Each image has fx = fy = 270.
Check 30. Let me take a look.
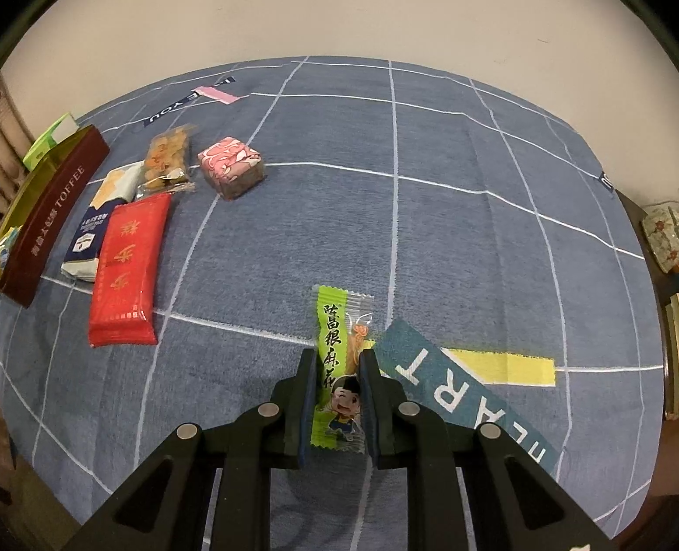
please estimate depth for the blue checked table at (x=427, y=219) approx. 16.6cm
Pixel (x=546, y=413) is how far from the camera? approx. 10.7cm
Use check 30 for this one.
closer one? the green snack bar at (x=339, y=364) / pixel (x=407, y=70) the green snack bar at (x=339, y=364)
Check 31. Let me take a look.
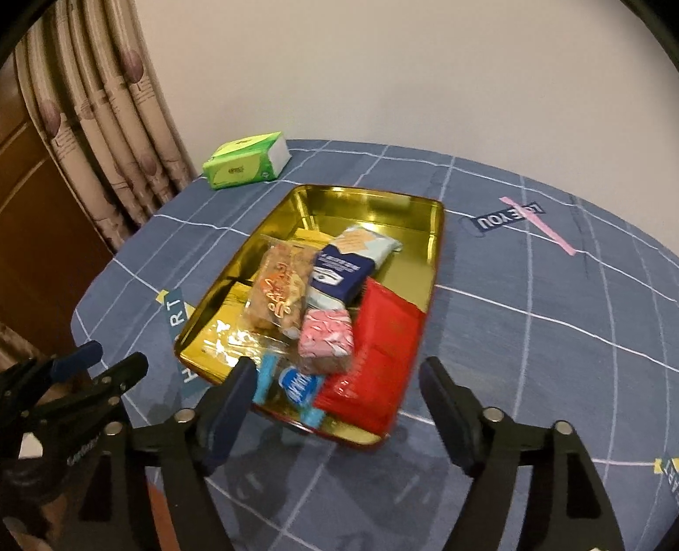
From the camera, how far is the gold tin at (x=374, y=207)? approx. 29.9cm
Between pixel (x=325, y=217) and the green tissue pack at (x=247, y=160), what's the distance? approx. 19.2cm
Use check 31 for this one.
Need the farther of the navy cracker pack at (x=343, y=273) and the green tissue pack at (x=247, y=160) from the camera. the green tissue pack
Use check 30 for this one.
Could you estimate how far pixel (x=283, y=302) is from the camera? approx. 13.9cm
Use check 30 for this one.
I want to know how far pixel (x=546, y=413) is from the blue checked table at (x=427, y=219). approx. 14.4cm
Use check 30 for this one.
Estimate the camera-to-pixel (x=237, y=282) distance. approx. 14.5cm
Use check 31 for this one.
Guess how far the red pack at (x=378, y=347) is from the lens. approx. 18.0cm
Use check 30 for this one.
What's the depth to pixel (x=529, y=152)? approx. 21.8cm
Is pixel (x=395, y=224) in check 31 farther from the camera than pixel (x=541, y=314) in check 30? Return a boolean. true
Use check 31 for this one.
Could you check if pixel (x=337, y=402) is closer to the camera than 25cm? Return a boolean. true
